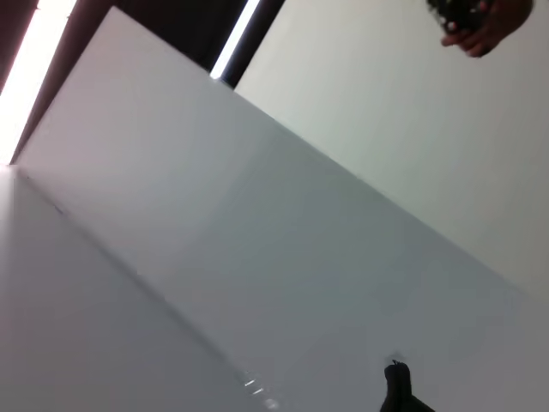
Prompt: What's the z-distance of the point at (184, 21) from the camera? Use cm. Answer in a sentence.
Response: The point at (184, 21) is at a depth of 273.4 cm.

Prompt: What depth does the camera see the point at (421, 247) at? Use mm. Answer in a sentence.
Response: Looking through the camera, the point at (421, 247) is about 769 mm away.

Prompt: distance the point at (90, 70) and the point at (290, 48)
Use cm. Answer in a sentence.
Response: In the real scene, the point at (90, 70) and the point at (290, 48) are separated by 135.0 cm, point to point.

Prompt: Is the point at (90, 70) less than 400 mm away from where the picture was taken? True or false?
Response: False

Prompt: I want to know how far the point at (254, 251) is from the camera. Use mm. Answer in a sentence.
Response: In this image, the depth of the point at (254, 251) is roughly 856 mm.

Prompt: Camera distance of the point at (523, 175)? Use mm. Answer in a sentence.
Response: The point at (523, 175) lies at roughly 1803 mm from the camera.

